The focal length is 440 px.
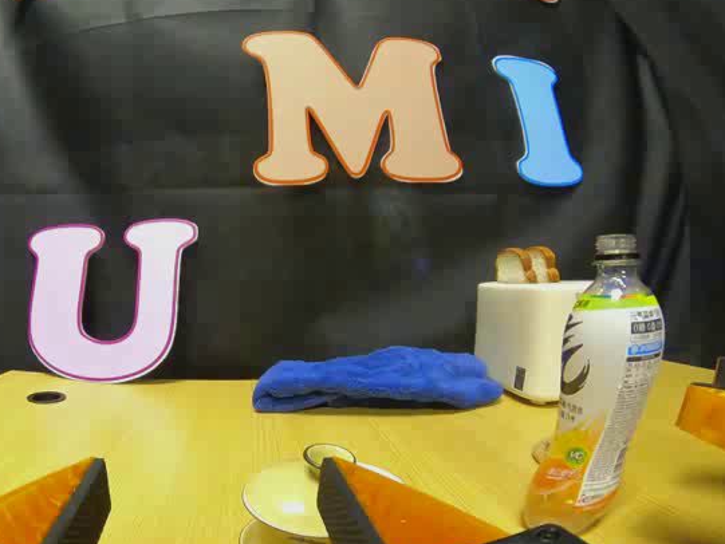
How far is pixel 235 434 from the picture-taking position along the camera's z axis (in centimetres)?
39.4

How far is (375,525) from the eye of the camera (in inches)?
3.80

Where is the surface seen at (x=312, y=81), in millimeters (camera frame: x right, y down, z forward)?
(-62, -369, 669)

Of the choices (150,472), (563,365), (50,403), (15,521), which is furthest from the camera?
(50,403)

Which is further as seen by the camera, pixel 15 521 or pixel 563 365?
pixel 563 365

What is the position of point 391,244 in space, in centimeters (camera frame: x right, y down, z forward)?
(5.0, -5.1, 71.4)

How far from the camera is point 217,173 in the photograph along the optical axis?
2.104 ft

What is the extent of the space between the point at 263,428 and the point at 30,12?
99.0cm

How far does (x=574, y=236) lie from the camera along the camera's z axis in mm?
786

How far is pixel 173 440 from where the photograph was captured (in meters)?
0.359

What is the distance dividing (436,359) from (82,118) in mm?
711

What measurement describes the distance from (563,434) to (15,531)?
0.245 meters

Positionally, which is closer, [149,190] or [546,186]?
[149,190]

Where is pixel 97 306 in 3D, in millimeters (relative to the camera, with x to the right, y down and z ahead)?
(-417, 64, 585)

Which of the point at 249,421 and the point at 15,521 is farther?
the point at 249,421

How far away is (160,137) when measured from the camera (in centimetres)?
61.6

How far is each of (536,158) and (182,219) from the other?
2.215 feet

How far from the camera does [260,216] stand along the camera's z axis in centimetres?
65.9

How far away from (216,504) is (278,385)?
0.776ft

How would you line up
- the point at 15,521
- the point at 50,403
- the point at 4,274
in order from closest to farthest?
the point at 15,521, the point at 50,403, the point at 4,274

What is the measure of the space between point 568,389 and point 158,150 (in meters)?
0.668

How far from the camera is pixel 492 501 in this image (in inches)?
10.18

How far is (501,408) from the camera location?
0.484 meters
